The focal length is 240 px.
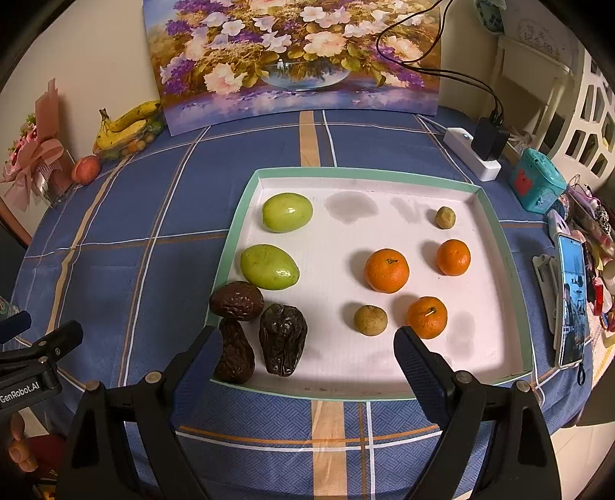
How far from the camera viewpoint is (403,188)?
256 millimetres

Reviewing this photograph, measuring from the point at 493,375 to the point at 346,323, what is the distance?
0.517ft

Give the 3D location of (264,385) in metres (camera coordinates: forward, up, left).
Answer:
(0.170, -0.097, 0.034)

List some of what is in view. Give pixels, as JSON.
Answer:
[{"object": "flower painting", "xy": [295, 58]}, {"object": "phone", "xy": [572, 303]}, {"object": "teal box", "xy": [537, 185]}]

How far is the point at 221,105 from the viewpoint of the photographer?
0.37 metres

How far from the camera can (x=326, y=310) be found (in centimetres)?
19.8

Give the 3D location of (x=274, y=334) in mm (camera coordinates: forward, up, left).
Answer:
(162, -50, 23)

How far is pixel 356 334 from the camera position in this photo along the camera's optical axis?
0.19 meters

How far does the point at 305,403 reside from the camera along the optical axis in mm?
162

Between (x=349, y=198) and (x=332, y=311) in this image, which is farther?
(x=349, y=198)

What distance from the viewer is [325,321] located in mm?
194

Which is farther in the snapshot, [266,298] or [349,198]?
[349,198]

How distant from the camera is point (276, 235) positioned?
240 millimetres

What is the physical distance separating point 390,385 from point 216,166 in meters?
0.35

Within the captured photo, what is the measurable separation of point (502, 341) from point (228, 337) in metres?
0.26

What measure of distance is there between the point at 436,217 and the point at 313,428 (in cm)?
24.2

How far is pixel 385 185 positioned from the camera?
25.7cm
